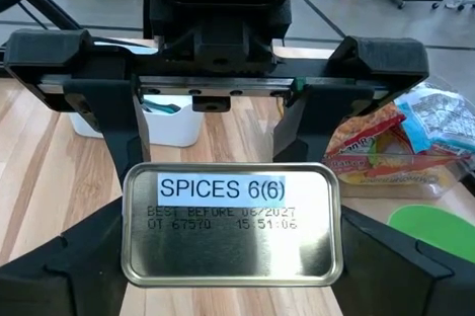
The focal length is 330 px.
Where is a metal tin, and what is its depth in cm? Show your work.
Pixel: (233, 227)
Opposite edges: (124, 224), (339, 224)
Size in the image = 339 - 124 = 215 px
True size ≈ 5.7 cm
Distance from the camera = focal length * true size / size in the image = 330 * 5.7 / 215 = 8.7 cm
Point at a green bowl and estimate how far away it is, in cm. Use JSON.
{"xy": [424, 222], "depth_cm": 36.5}
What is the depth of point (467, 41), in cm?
333.1
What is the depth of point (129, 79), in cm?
13.9
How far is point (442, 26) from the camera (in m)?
3.571
